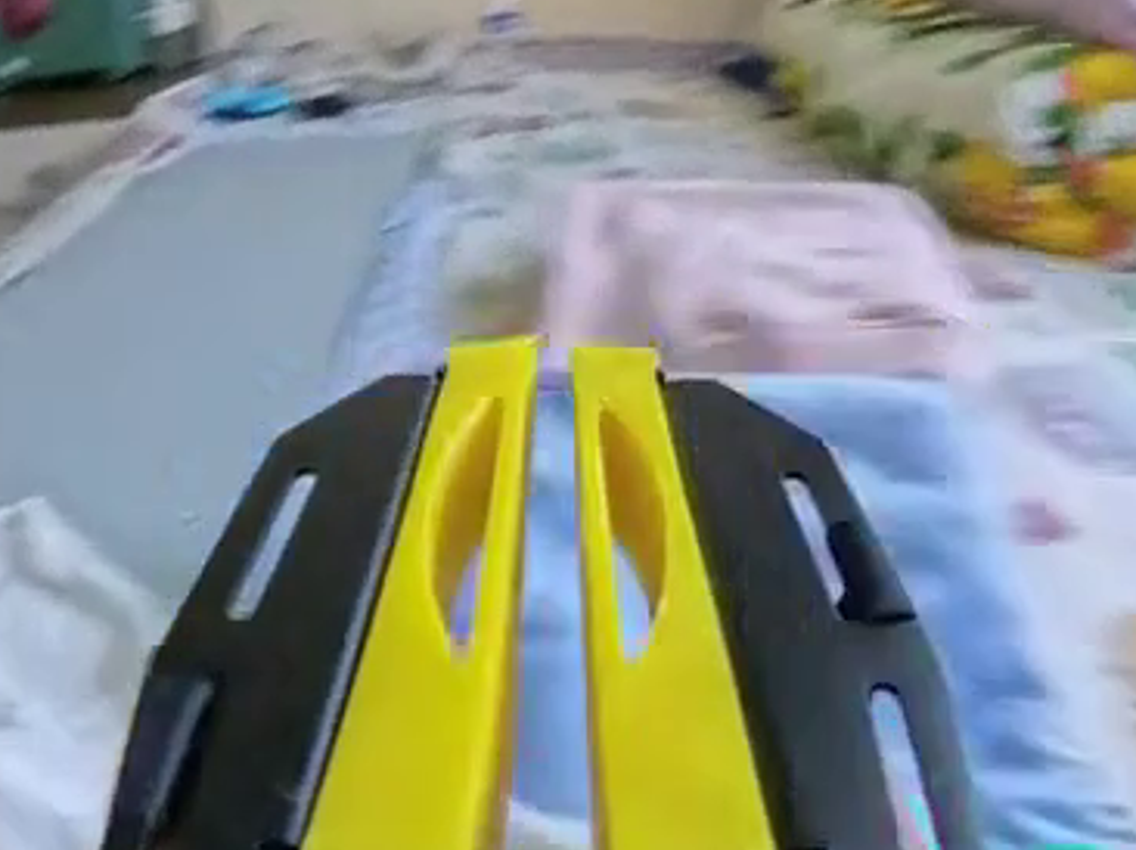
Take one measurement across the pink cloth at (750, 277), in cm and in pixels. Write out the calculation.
Physical span ≈ 43.0 cm
Edges: (551, 275), (964, 281)
Span in pixels = sqrt((964 - 551)^2 + (281 - 275)^2) = 413 px
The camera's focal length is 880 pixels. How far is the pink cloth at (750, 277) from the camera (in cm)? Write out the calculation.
Depth = focal length * physical span / span in pixels = 880 * 43.0 / 413 = 91.6 cm
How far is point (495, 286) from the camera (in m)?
1.13
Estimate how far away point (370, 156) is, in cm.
172.5
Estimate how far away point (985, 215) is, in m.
1.36
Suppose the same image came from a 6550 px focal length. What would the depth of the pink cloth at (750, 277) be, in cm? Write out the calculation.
Depth = focal length * physical span / span in pixels = 6550 * 43.0 / 413 = 682.0 cm
